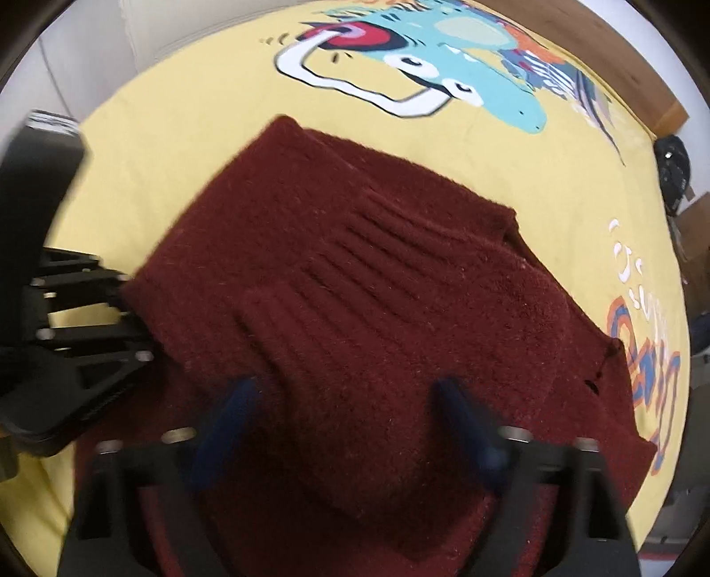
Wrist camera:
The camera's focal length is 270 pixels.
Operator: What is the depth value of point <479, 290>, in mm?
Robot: 133 millimetres
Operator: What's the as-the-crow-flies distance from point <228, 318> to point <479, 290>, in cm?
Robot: 13.1 centimetres
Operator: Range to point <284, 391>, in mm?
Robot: 118 millimetres
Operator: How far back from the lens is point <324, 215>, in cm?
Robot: 15.2 centimetres
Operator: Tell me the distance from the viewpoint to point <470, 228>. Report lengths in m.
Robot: 0.166 metres
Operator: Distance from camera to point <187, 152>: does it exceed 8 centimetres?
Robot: yes
